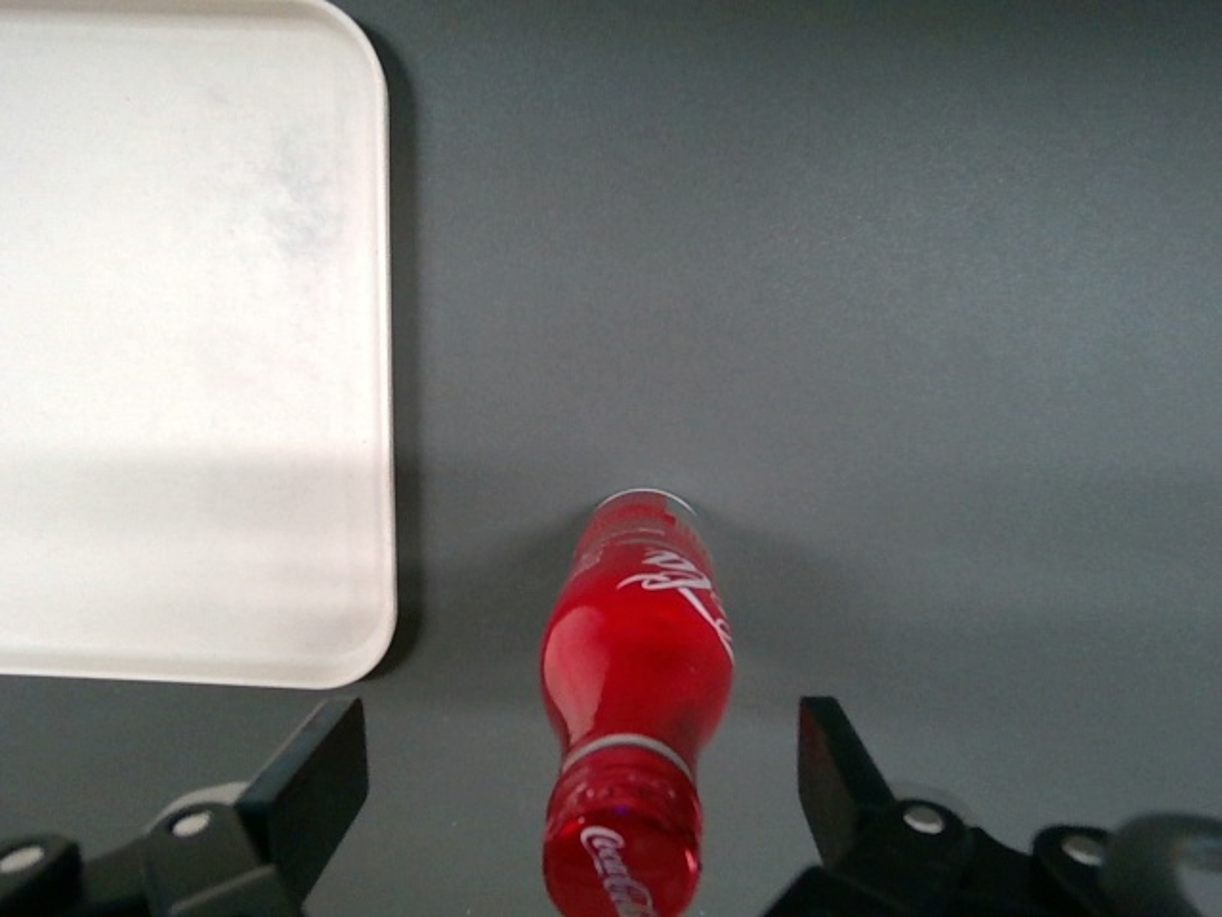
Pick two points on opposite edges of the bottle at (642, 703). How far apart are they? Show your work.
Actual size: about 4.3 cm
Edge pixels: (545, 703), (728, 703)
Size in the image = 728 - 545 = 183 px
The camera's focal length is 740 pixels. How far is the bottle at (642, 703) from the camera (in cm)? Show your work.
Depth = focal length * actual size / size in the image = 740 * 4.3 / 183 = 17.4 cm
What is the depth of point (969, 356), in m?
0.285
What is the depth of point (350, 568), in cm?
30.5
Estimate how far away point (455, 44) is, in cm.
27.1
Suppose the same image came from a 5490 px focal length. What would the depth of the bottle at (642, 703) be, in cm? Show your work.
Depth = focal length * actual size / size in the image = 5490 * 4.3 / 183 = 129.0 cm
